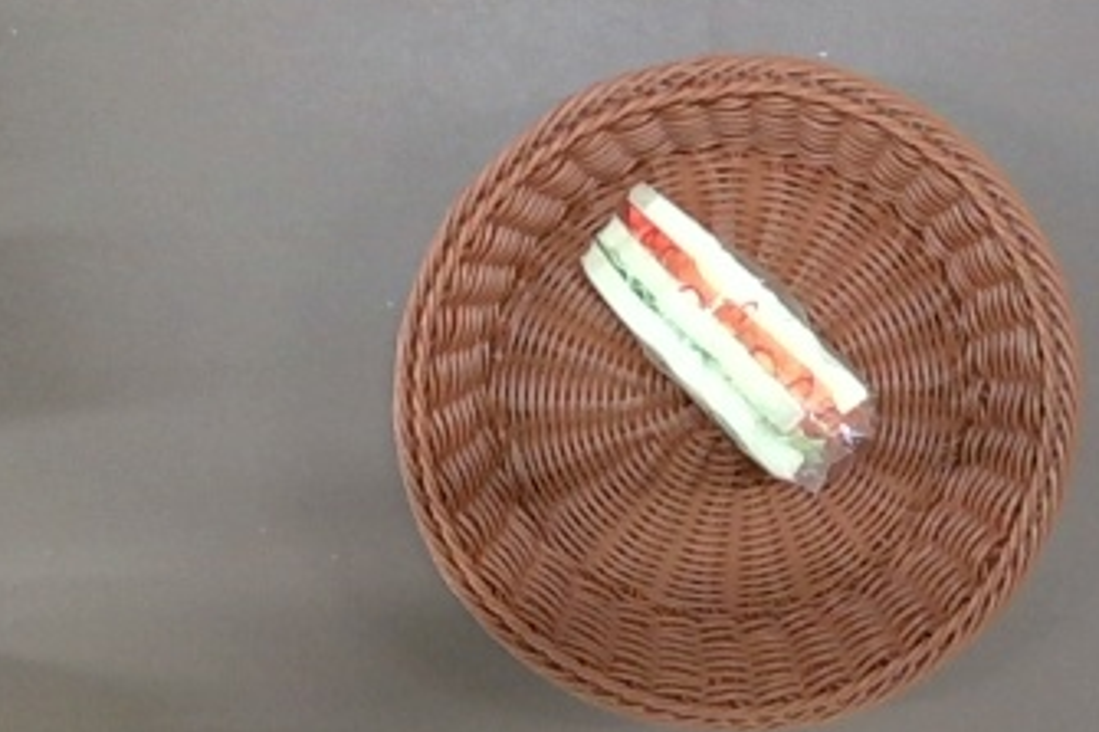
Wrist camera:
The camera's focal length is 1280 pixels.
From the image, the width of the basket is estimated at 29.1 cm.
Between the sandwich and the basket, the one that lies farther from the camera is the basket.
